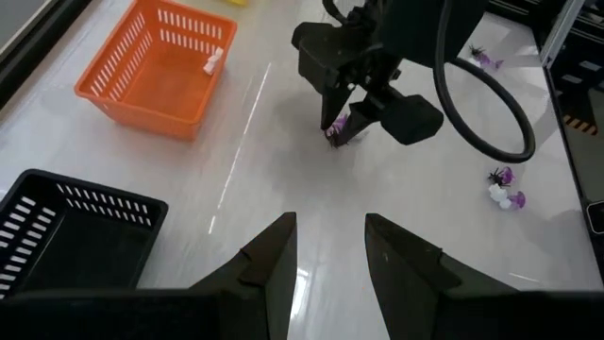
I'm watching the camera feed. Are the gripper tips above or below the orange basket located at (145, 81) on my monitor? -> below
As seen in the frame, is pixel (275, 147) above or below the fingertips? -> above
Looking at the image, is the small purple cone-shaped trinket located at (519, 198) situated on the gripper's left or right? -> right
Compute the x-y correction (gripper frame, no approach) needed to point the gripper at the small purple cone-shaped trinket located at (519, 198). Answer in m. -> right: 0.277; down: 0.115
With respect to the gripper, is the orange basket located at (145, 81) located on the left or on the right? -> left
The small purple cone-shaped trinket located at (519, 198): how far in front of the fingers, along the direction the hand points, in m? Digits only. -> 0.275
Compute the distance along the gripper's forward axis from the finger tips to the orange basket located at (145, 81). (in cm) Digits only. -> 27.2
